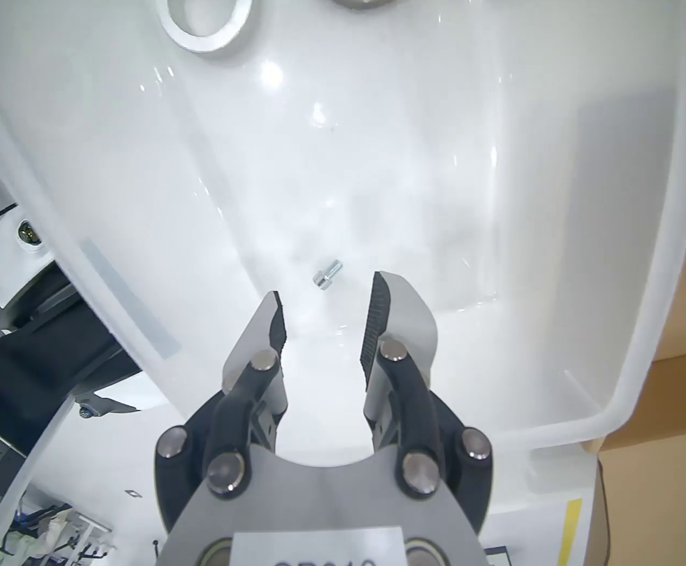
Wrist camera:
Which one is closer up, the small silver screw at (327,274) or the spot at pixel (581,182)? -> the spot at pixel (581,182)
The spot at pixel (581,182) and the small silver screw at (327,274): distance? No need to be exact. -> 16 cm
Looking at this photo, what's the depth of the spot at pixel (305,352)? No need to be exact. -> 24 cm
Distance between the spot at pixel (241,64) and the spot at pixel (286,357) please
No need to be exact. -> 21 cm
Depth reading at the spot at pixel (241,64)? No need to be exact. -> 13 cm
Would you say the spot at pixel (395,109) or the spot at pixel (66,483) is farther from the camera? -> the spot at pixel (66,483)
